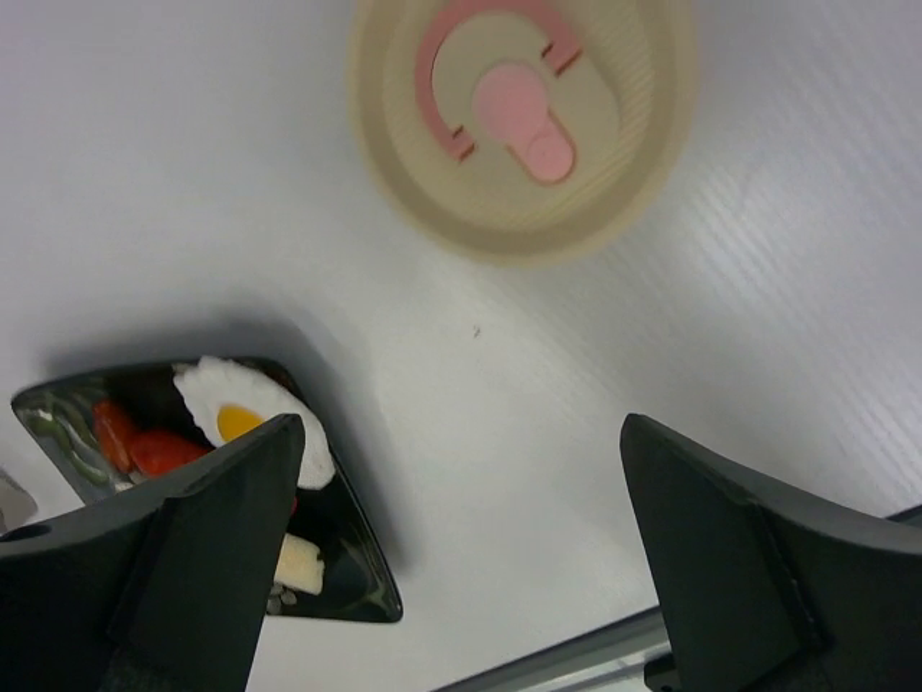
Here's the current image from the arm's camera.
Compared with the jaws, the fried egg at [228, 397] is off to the left.
The forward offset of the fried egg at [228, 397] from the gripper's fingertips along the gripper's pointing direction is 7 cm.
To be level with the black plate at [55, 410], the gripper must still advance 10 cm.
The black plate lies to the gripper's left.
